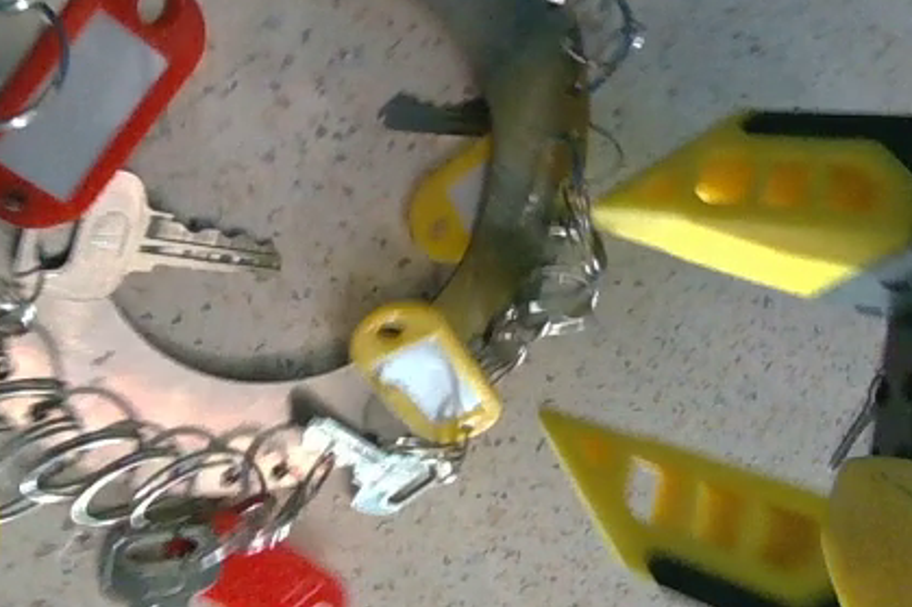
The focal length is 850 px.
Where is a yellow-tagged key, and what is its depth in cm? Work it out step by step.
Position in the image: (425, 375)
Opposite edges: (388, 404), (463, 344)
Apparent span = √((463 − 388)² + (404 − 344)²) = 96 px
Physical span ≈ 2.2 cm
Distance = focal length × physical span ÷ apparent span = 850 × 2.2 ÷ 96 = 19.5 cm
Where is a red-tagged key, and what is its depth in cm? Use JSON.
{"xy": [275, 588], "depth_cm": 19.8}
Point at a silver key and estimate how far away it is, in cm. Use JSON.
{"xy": [155, 571], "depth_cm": 18.4}
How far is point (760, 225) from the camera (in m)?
0.169
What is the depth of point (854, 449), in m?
0.351
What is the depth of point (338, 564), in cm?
21.5
